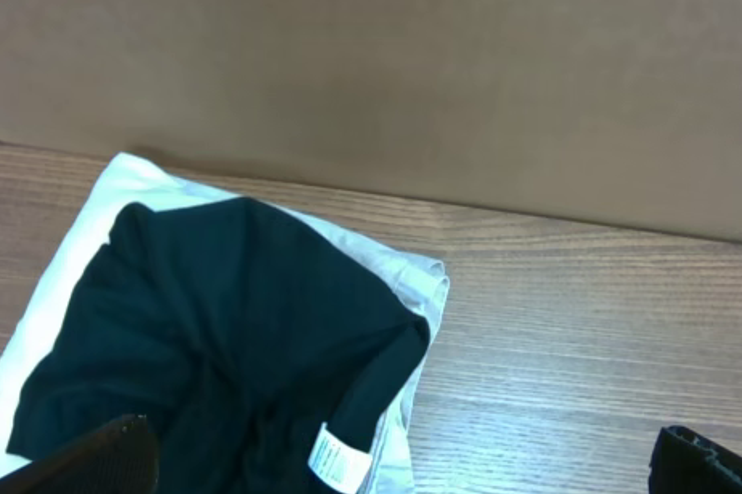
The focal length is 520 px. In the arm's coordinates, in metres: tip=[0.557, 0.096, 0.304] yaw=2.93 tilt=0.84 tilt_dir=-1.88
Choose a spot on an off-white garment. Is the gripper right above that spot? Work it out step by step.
Off-white garment: pixel (132, 182)
Going straight down, the gripper lands at: (363, 459)
Gap right in the picture ≈ -0.173 m
Gap up in the picture ≈ 0.187 m
Picture right, in the arm's axes = (cos(yaw), sin(yaw)) = (cos(2.93), sin(2.93)) = (-0.978, 0.210)
Picture up, in the arm's axes = (-sin(yaw), cos(yaw)) = (-0.210, -0.978)
Move = gap right × picture right + gap up × picture up = -0.173 × (-0.978, 0.210) + 0.187 × (-0.210, -0.978) = (0.130, -0.219) m
Goal = tip + move = (0.557, 0.096) + (0.130, -0.219) = (0.687, -0.123) m
Length of the move = √(0.130² + (-0.219)²) = 0.255 m
Lined up (within 0.02 m)? 0.255 ≥ 0.02, so no
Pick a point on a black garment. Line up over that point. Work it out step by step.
Black garment: pixel (238, 337)
Going straight down, the gripper lands at: (363, 459)
Gap right in the picture ≈ -0.076 m
Gap up in the picture ≈ 0.067 m
Picture right, in the arm's axes = (cos(yaw), sin(yaw)) = (cos(2.93), sin(2.93)) = (-0.978, 0.210)
Picture up, in the arm's axes = (-sin(yaw), cos(yaw)) = (-0.210, -0.978)
Move = gap right × picture right + gap up × picture up = -0.076 × (-0.978, 0.210) + 0.067 × (-0.210, -0.978) = (0.060, -0.081) m
Goal = tip + move = (0.557, 0.096) + (0.060, -0.081) = (0.617, 0.015) m
Length of the move = √(0.060² + (-0.081)²) = 0.101 m
Lined up before moving (within 0.02 m)? 0.101 ≥ 0.02, so no
